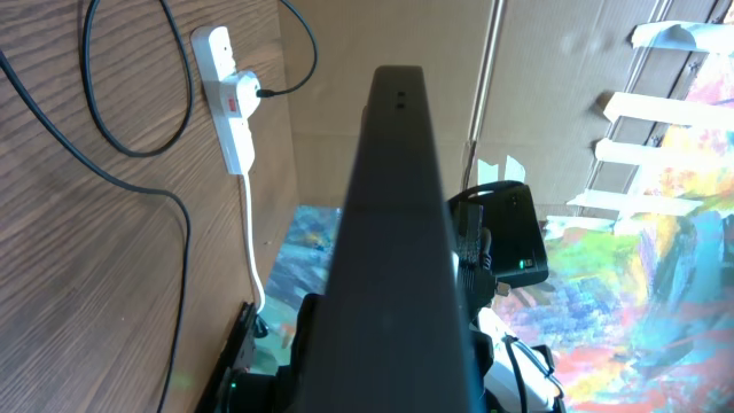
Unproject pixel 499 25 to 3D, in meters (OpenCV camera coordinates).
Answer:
(0.266, -0.367, 0.748)

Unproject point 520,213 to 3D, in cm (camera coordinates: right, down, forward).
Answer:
(9.3, 0.4, 22.8)

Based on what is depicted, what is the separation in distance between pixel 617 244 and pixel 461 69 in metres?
0.692

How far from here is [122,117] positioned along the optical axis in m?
0.338

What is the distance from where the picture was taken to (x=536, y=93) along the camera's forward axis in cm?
81.8

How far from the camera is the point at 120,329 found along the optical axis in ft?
1.156

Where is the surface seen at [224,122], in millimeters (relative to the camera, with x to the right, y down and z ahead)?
(-196, -116, 507)

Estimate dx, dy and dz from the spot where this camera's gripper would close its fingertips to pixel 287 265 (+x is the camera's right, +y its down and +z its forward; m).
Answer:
(-0.251, 0.148, 1.071)

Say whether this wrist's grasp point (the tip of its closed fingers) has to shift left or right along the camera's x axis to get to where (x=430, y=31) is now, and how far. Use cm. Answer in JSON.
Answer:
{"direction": "right", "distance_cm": 13.0}

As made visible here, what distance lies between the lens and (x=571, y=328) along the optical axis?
126.1cm

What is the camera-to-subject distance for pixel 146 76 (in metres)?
0.366

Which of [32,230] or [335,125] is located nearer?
[32,230]

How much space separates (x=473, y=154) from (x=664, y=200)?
0.523 metres

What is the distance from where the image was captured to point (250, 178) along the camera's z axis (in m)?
0.654

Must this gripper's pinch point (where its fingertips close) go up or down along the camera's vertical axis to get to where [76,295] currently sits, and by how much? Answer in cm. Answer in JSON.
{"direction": "down", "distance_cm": 3.8}

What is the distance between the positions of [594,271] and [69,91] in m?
1.260

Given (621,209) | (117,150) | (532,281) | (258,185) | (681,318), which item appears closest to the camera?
(532,281)

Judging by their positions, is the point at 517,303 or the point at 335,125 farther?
the point at 517,303

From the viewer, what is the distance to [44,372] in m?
0.275

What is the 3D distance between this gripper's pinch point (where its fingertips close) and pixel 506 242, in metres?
0.160

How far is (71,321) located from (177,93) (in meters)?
0.255

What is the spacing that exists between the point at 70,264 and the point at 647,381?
1.811 m

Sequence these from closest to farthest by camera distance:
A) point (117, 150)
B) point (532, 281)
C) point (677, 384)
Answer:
point (532, 281) → point (117, 150) → point (677, 384)

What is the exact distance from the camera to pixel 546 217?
100.5 centimetres

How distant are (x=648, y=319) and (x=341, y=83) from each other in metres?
1.237

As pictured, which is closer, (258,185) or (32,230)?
(32,230)

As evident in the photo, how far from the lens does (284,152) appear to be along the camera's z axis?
2.795ft
